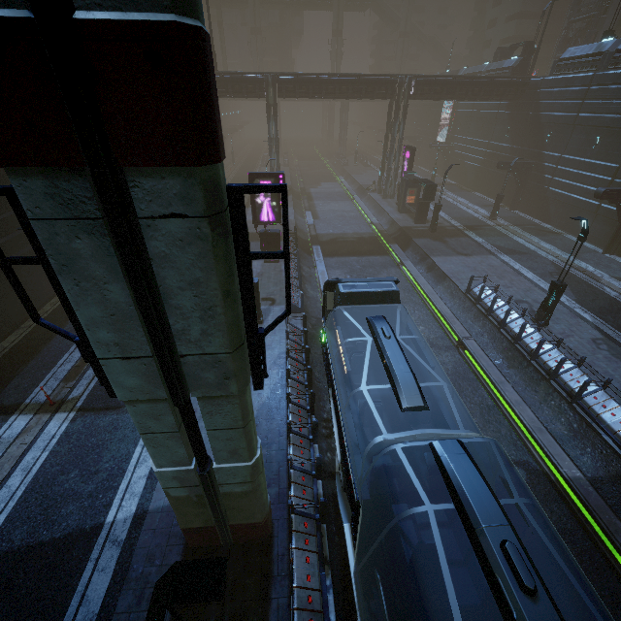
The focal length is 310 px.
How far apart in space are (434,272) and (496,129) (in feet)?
90.8

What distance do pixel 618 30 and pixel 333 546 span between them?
60164 millimetres

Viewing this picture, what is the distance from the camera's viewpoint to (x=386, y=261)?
2555 centimetres

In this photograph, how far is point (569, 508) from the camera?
9.96 metres

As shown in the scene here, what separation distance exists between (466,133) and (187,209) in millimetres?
52214

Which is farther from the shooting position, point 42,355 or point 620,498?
point 42,355

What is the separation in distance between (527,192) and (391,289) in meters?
33.0

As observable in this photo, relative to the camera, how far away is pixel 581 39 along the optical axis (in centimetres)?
3944

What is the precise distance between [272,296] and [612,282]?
22.4m

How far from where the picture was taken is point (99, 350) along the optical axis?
437cm

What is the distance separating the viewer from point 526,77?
31.0 meters

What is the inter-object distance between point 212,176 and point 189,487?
622 cm

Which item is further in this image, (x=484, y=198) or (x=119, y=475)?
(x=484, y=198)

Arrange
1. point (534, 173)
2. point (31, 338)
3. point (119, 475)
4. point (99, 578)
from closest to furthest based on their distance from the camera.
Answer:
point (99, 578) < point (119, 475) < point (31, 338) < point (534, 173)

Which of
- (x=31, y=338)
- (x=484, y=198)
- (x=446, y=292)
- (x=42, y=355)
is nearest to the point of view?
(x=42, y=355)

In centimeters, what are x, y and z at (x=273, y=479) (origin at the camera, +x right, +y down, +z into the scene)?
(-115, 522, 958)

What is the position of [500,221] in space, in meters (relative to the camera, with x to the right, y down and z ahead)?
(18.99, -8.89, 31.08)

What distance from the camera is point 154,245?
360 centimetres

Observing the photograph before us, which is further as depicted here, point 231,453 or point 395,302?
point 395,302

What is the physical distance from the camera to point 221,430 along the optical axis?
5.62 metres

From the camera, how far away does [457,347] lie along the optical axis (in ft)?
54.0

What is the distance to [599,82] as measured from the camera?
81.8ft

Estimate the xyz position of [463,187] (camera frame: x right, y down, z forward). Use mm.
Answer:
(21456, -17233, 43594)
